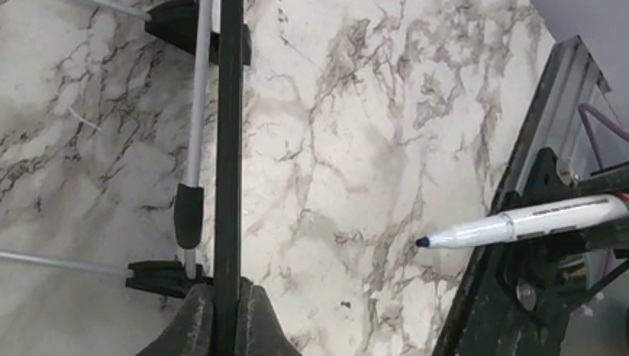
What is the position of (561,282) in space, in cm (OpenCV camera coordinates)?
(24.1, 10.4, 63.3)

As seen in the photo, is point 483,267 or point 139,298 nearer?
point 139,298

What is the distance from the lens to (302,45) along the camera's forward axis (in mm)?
479

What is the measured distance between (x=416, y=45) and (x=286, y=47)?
170 millimetres

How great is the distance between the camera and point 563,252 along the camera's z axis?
2.057 feet

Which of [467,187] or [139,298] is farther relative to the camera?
[467,187]

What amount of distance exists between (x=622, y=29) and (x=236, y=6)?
2.579 feet

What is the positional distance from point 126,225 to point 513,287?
38.0 centimetres

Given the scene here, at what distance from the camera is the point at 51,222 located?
0.308m

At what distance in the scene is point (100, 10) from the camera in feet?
1.191

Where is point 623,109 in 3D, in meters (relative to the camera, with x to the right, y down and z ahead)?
(0.413, -0.091, 0.886)

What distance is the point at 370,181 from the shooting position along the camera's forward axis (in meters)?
0.493

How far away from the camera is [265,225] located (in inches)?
16.02

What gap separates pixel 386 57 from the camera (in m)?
0.552

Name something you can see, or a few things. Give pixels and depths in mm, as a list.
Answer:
- marker (523, 223): 206 mm
- whiteboard (228, 83): 145 mm

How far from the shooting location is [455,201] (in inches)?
22.30

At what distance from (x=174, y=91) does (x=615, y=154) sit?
654 mm

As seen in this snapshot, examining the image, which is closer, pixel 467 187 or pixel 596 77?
pixel 467 187
